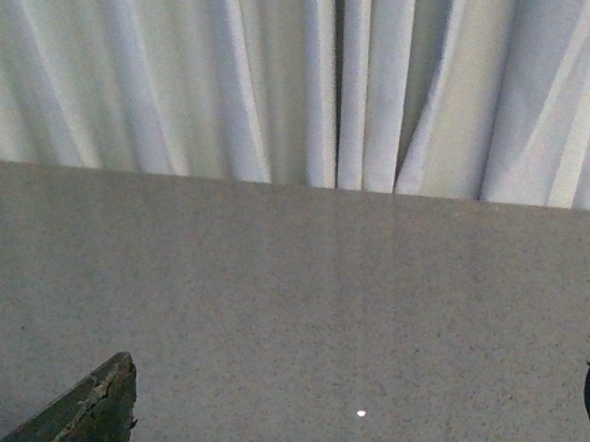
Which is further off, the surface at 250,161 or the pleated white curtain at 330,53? The surface at 250,161
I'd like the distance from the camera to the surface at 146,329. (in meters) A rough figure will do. 0.47 meters
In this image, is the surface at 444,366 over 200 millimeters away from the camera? Yep
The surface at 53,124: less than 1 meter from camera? Yep
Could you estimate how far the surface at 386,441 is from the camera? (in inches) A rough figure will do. 14 inches
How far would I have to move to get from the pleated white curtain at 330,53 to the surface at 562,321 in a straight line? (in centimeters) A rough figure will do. 35 centimeters
